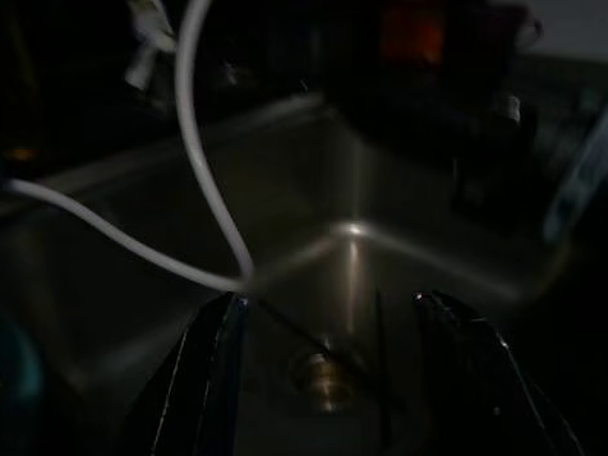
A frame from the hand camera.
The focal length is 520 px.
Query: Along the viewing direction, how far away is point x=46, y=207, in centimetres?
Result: Approximately 44.5 centimetres.
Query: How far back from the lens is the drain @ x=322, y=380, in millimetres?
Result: Approximately 554 millimetres.
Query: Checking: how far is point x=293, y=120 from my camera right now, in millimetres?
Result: Approximately 640 millimetres.
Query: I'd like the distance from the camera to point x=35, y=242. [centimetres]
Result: Approximately 42.8 centimetres.
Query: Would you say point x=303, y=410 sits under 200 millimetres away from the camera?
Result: No.
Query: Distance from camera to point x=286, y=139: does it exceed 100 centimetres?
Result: No.
